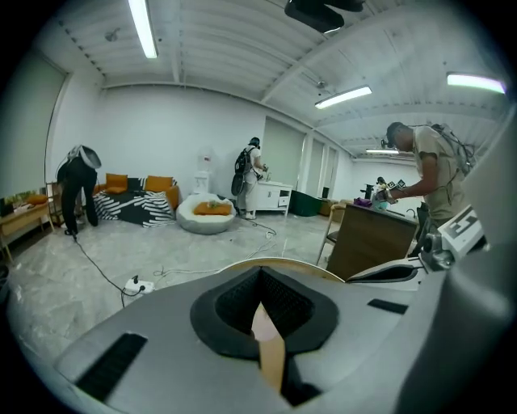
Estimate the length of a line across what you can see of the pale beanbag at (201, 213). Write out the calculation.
Actual span ≈ 87.9 cm
Opposite edges: (176, 213), (235, 213)
Span in pixels = 235 - 176 = 59 px
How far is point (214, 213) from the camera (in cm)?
168.2
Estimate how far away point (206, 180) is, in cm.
210.2
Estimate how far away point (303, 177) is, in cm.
353.6
